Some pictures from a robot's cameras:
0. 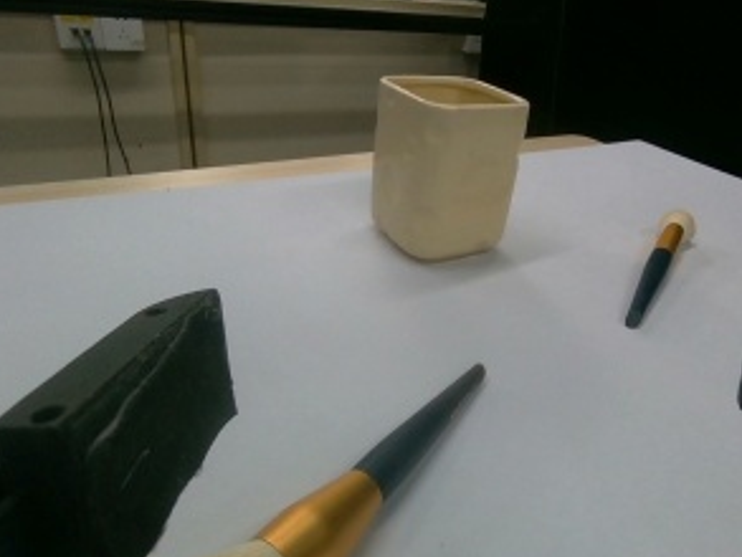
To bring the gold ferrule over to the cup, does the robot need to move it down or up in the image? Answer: up
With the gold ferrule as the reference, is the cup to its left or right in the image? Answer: right
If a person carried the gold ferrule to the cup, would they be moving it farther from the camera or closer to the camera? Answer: farther
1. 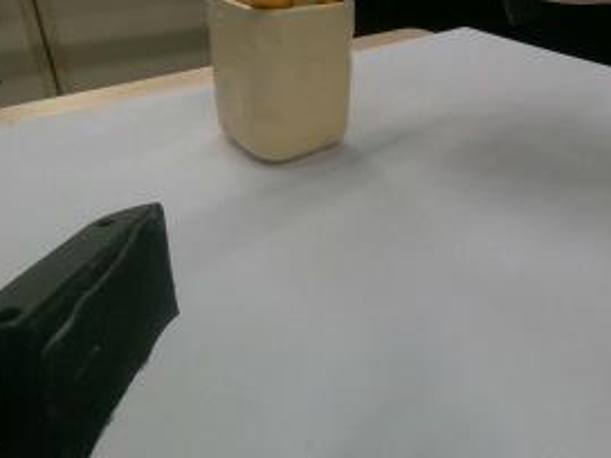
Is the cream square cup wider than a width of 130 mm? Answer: no
